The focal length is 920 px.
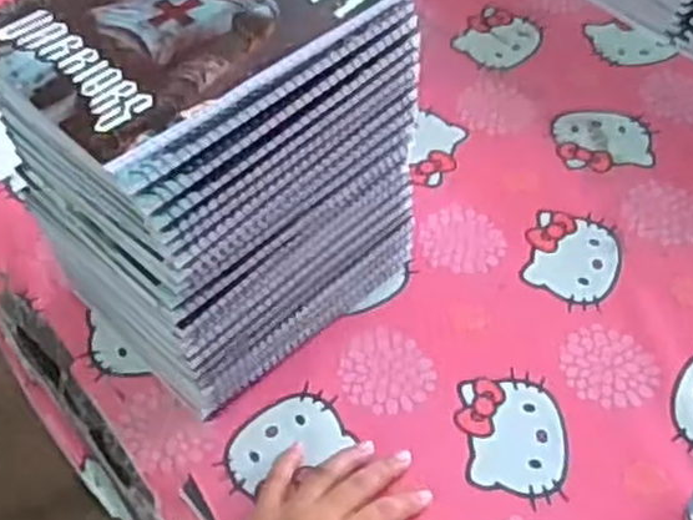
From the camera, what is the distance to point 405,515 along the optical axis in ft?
1.775

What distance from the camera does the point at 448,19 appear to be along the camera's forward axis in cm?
87.6

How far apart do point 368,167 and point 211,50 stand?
0.440 ft

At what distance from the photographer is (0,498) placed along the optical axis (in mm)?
1502

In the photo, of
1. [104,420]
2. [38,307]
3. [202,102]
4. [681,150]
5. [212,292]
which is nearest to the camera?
[202,102]

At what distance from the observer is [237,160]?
47.8 centimetres

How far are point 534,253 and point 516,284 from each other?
33mm

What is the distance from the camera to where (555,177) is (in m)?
0.742

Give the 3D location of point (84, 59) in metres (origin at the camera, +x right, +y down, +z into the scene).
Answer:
(-0.139, -0.106, 0.495)

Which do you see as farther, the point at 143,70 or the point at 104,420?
the point at 104,420

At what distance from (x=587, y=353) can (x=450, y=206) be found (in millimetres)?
166

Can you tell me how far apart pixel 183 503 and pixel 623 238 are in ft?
1.236

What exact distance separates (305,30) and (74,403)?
301 mm

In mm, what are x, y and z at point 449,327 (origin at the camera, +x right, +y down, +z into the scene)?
(74, 48, 656)

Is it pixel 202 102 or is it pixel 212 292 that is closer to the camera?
pixel 202 102

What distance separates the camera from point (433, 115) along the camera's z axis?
2.579ft

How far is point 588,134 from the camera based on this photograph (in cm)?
77.0

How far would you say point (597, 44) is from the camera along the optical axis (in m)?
0.843

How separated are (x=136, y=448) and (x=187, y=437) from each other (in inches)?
1.29

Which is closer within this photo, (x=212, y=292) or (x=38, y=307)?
(x=212, y=292)

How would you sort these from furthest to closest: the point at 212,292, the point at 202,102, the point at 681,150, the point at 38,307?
the point at 681,150 → the point at 38,307 → the point at 212,292 → the point at 202,102

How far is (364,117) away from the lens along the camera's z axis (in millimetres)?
548

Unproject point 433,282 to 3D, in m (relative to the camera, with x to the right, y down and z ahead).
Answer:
(0.065, 0.017, 0.682)
